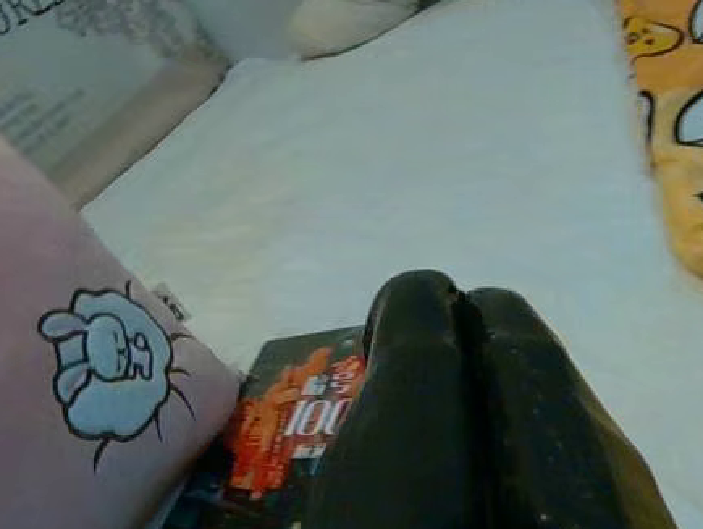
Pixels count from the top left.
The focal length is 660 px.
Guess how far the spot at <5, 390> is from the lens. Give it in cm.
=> 28.1cm.
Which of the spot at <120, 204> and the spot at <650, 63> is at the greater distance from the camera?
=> The spot at <120, 204>.
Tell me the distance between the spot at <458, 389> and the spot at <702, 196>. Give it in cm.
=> 34.4cm.
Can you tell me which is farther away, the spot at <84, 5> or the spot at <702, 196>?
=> The spot at <84, 5>.
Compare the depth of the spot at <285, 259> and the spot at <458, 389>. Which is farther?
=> The spot at <285, 259>.
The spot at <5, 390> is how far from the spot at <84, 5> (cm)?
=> 107.7cm.
